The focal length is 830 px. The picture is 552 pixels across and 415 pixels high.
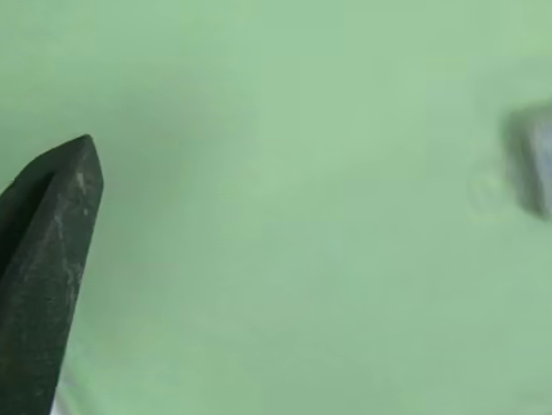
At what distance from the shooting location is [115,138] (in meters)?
0.27

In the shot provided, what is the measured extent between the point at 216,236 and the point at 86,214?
0.476ft

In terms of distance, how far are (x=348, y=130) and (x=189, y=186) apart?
54mm

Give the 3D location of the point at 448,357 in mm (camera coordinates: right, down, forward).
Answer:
(58, 50, 276)

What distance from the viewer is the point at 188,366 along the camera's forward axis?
271 mm

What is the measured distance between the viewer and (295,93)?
270mm

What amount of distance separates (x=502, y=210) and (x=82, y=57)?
0.477 ft

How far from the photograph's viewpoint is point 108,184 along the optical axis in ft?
0.88

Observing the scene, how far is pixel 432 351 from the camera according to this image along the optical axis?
0.903 feet

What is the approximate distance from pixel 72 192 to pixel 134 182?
0.15 m

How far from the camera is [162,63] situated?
0.27 m

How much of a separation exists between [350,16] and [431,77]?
0.03 meters

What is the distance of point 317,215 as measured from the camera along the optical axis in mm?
272

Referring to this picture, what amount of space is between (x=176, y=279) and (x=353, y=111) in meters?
0.08

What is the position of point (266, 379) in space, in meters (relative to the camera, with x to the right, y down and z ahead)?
(-0.002, 0.056, 0.273)

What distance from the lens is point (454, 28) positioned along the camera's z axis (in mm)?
272

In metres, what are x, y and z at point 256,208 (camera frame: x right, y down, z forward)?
(-0.006, 0.000, 0.271)

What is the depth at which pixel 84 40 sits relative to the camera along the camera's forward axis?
266 mm
